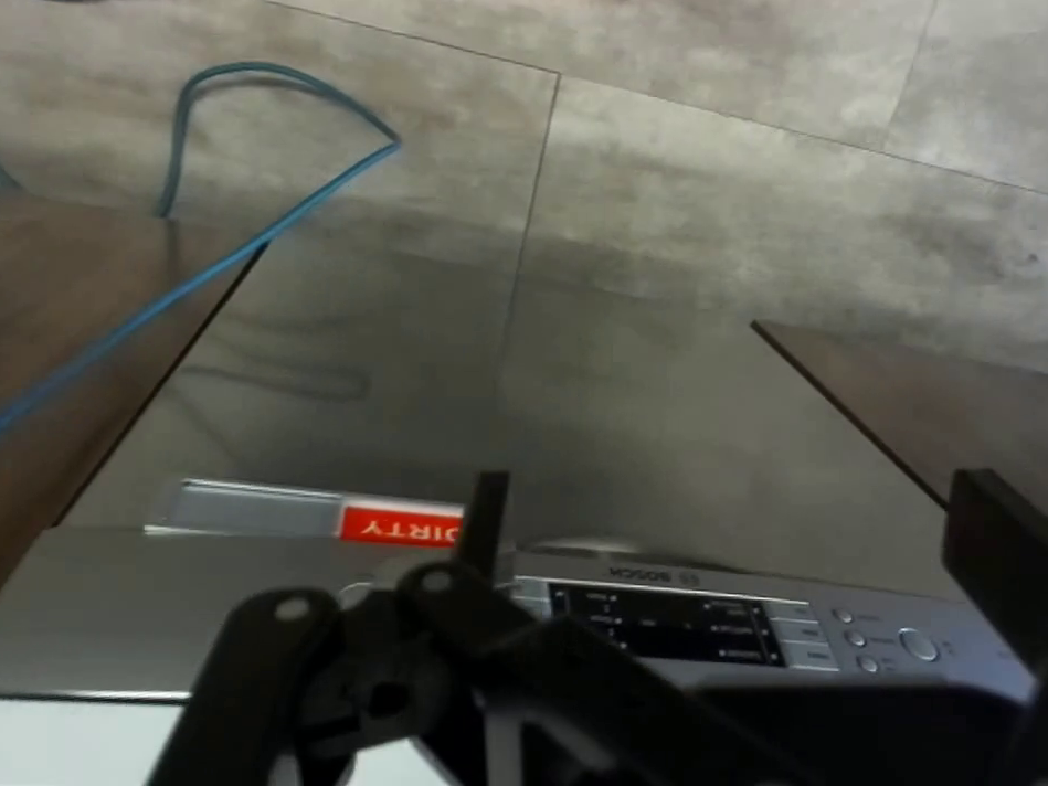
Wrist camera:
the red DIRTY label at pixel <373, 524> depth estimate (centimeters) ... 44.6
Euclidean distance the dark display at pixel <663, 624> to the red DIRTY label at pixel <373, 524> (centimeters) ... 16.6
